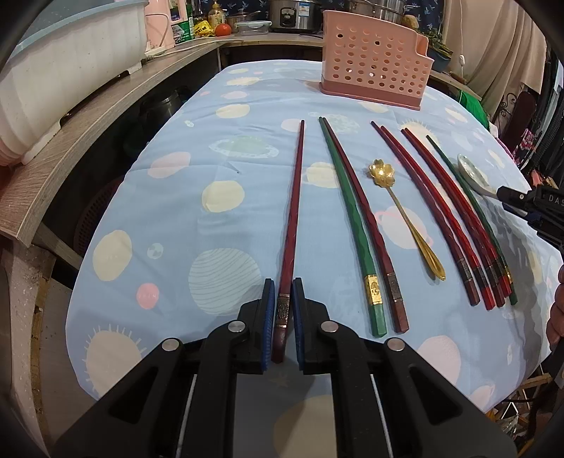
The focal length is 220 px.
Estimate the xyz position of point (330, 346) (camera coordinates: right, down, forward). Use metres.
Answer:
(0.017, 0.042, 0.067)

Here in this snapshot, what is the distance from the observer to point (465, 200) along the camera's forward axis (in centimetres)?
16.6

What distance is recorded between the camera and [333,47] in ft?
0.747

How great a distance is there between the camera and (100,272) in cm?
12.9

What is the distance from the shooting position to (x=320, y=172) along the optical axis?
18.5 cm

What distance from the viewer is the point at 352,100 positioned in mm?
280

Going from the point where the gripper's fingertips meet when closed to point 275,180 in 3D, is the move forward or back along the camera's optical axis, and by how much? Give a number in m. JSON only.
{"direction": "forward", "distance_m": 0.048}

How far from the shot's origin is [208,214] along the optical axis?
0.159 metres

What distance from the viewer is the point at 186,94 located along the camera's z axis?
21.52 inches

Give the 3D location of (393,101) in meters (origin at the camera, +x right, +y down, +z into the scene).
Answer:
(0.187, -0.214, 0.284)

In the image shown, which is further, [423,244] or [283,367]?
[423,244]

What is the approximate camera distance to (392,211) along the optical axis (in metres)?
0.162

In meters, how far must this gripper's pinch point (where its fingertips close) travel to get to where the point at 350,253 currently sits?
0.051

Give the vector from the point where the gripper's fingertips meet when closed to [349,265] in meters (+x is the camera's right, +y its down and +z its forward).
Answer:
(0.044, -0.010, 0.006)

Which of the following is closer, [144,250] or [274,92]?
[144,250]

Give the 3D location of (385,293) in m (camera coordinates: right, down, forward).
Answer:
(0.067, 0.042, 0.126)

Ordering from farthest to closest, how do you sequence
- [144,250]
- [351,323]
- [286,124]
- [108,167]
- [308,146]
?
[108,167] > [286,124] > [308,146] > [144,250] > [351,323]

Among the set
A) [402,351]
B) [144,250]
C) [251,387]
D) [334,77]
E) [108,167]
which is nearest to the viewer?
[402,351]

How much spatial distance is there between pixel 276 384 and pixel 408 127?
1.068ft

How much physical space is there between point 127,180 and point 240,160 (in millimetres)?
129

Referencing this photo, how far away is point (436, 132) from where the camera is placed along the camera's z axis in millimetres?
243

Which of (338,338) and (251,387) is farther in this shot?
(251,387)

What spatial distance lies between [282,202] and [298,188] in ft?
0.062

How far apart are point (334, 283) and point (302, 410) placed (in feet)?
0.266

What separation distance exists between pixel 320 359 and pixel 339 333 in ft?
0.041

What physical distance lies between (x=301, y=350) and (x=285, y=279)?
0.064 meters

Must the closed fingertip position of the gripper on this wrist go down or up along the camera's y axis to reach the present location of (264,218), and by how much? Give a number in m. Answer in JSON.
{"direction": "up", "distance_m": 0.042}
